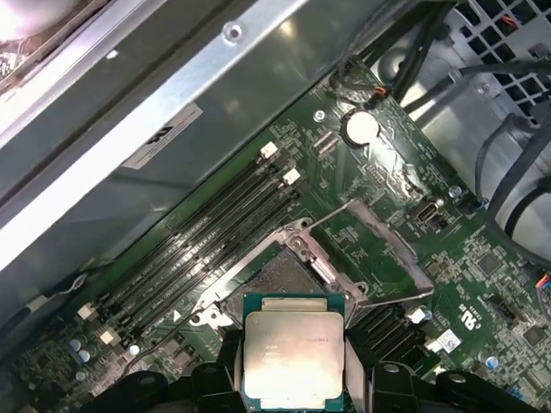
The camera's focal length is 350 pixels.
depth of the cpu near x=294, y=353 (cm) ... 14.7
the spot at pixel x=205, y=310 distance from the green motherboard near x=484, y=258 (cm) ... 18.7
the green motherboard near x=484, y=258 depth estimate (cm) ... 22.8
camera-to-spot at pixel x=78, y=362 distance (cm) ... 22.5
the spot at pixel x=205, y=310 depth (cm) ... 22.2
